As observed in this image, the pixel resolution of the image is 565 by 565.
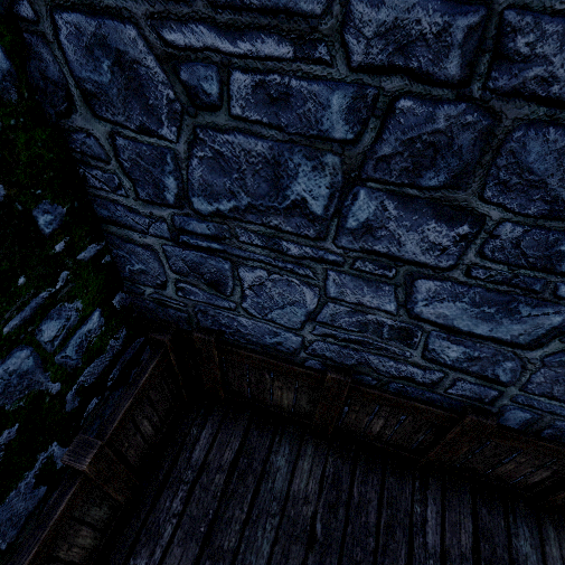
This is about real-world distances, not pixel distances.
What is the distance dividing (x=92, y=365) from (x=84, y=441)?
0.53 metres

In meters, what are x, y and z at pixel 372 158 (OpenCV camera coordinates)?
(0.35, -0.48, 1.41)

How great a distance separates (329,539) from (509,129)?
2.95 meters

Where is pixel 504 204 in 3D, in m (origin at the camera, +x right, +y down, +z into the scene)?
(0.85, -0.30, 1.38)

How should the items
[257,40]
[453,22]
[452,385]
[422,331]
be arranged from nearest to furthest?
[453,22] → [257,40] → [422,331] → [452,385]

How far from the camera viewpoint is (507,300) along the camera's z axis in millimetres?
1675

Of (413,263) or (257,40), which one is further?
(413,263)

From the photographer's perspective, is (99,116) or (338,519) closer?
(99,116)

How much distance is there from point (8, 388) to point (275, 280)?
1.50 m

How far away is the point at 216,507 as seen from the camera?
284cm

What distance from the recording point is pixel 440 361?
6.96 feet

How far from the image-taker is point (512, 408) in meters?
2.22

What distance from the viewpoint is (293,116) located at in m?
1.39

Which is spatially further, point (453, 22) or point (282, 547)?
point (282, 547)

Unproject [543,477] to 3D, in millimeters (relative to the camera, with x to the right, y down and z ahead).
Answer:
(1961, 1464, 2664)

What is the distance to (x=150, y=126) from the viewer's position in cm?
161

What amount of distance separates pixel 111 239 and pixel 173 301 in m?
0.58

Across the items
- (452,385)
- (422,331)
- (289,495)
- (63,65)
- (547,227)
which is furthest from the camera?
(289,495)

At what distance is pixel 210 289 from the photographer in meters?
2.31

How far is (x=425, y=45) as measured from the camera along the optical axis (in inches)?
44.0

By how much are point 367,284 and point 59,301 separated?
5.64 feet

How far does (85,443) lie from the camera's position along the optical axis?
6.89 feet

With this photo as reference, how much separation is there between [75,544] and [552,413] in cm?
307
